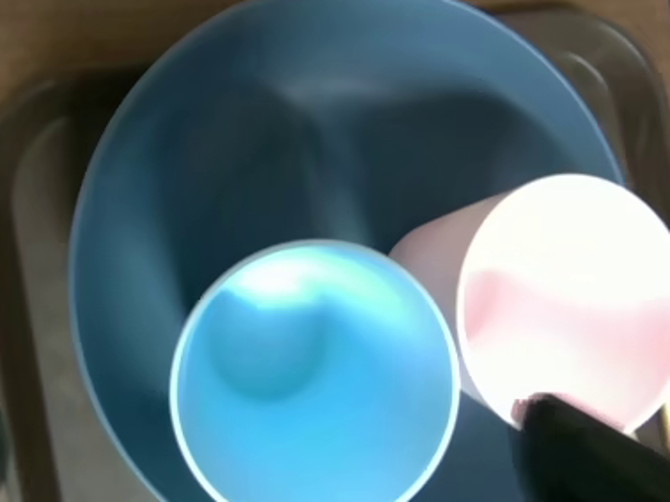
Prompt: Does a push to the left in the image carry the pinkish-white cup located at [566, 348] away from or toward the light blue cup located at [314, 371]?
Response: toward

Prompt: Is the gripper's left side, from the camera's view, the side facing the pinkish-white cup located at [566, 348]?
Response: no

